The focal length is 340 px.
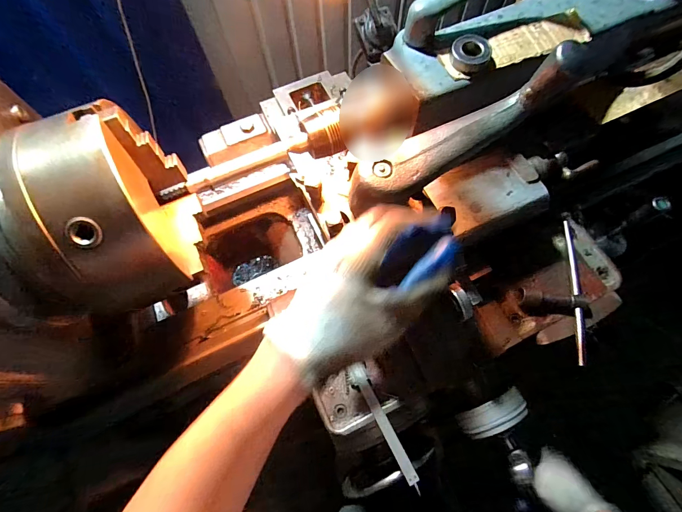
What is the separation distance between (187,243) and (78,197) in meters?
0.122

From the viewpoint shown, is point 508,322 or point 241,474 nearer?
point 241,474

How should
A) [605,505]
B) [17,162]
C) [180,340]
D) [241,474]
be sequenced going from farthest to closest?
[180,340]
[605,505]
[17,162]
[241,474]

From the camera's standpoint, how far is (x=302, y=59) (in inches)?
52.52

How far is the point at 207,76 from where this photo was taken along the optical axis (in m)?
1.086

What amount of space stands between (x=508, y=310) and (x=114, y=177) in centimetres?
55.5

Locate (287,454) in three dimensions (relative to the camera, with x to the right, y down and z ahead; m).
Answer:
(-0.195, 0.725, 1.241)

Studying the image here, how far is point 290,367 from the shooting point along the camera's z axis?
215 millimetres

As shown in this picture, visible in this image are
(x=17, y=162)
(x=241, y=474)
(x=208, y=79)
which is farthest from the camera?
(x=208, y=79)

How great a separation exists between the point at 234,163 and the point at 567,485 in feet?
2.086

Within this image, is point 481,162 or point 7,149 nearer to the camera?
point 7,149

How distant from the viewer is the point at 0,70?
840 millimetres

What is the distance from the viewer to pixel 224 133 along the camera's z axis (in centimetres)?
66.1

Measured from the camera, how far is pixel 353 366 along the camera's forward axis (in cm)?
50.4

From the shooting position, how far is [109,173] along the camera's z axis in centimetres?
32.0

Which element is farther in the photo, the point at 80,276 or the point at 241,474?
the point at 80,276

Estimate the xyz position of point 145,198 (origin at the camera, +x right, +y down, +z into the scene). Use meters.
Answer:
(-0.231, -0.068, 0.400)

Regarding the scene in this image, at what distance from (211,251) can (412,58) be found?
0.615m

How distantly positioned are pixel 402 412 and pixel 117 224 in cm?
46.5

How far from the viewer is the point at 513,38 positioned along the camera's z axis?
46.0 cm

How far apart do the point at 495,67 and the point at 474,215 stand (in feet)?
0.647

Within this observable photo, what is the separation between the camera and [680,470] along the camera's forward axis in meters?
1.174

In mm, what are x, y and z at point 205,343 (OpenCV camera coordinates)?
(-227, 147, 567)
